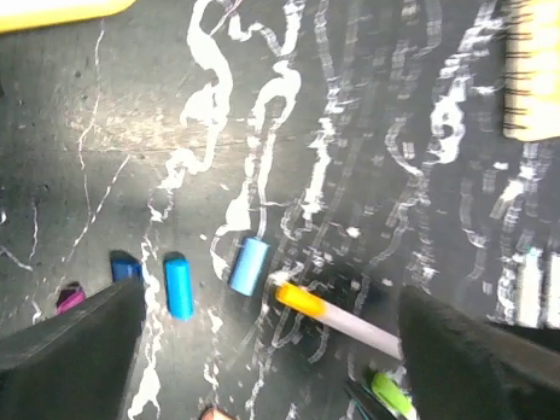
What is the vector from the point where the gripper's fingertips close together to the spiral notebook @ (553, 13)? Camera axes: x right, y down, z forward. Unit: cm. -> (19.5, -16.9, 17.4)
